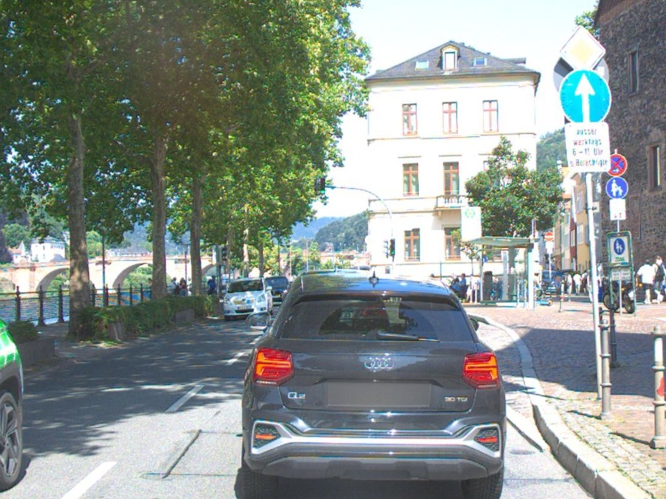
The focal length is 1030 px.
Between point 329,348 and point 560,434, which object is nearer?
point 329,348

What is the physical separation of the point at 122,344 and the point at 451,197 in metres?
44.8

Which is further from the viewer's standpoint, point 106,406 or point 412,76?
point 412,76

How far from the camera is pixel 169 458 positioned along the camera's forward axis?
8430 millimetres

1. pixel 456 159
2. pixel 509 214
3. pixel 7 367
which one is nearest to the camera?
pixel 7 367

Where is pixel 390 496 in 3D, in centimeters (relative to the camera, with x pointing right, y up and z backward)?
(38, -156, -681)

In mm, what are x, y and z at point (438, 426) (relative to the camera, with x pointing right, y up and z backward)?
(641, -1032, -6273)

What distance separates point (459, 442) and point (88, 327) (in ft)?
71.9

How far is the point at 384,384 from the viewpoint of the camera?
20.8ft

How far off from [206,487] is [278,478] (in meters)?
0.98

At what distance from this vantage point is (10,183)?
4048 centimetres

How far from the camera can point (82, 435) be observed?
10265 millimetres

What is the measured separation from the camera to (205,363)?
18.3 m

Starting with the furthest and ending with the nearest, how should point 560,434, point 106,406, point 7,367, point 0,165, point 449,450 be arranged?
point 0,165 → point 106,406 → point 560,434 → point 7,367 → point 449,450

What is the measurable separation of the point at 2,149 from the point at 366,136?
129 feet

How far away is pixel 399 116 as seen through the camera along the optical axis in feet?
227

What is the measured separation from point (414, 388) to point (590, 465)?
6.61 ft

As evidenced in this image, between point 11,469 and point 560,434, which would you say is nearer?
point 11,469

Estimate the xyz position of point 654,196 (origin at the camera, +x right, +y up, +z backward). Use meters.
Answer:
(15.20, 2.37, -48.62)

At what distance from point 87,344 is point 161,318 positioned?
8.28m

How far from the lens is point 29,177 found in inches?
1575

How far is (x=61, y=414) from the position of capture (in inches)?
470

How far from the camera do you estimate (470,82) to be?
225 ft
